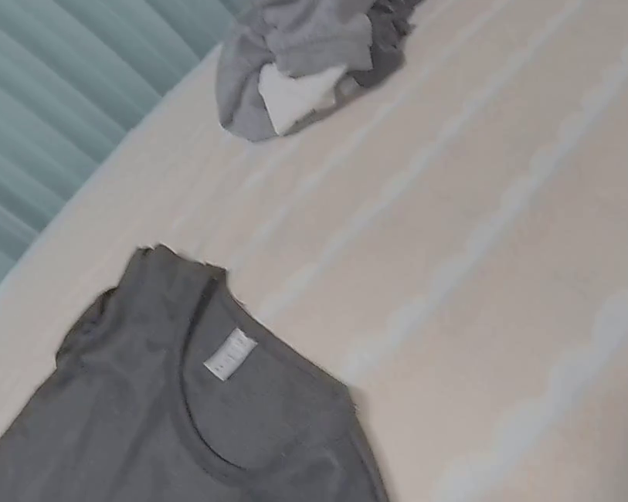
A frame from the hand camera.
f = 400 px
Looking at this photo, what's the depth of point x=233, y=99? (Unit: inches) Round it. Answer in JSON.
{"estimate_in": 19}
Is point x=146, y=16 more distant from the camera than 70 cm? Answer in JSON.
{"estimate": true}
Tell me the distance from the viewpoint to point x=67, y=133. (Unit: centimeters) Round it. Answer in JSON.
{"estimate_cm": 138}
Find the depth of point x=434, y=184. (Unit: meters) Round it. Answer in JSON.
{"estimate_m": 0.25}
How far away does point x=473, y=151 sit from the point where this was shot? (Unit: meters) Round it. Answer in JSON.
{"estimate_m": 0.25}
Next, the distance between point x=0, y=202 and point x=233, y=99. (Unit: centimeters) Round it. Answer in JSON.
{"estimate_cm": 145}
